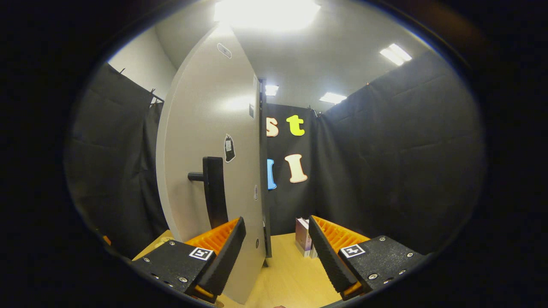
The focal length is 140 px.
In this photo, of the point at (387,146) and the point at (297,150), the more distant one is the point at (297,150).
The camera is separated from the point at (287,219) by 0.962 metres.
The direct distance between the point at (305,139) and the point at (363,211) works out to 0.835 metres.
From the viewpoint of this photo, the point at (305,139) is 1.206 metres away.
